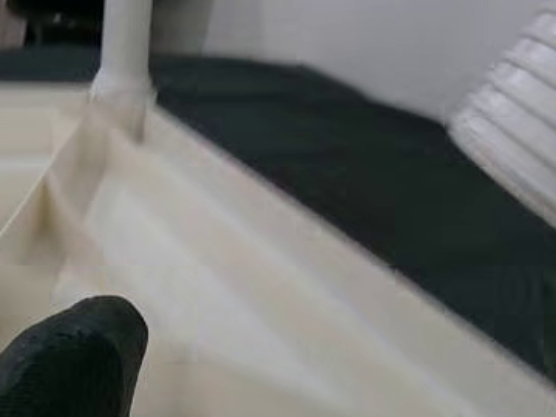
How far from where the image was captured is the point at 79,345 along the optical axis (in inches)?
3.11

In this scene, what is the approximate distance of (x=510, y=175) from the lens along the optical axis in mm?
122

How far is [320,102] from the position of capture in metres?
0.86

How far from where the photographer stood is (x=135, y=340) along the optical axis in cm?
9.3

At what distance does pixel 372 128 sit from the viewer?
2.723 ft

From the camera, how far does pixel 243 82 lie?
87.5cm

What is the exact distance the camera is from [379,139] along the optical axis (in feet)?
2.68
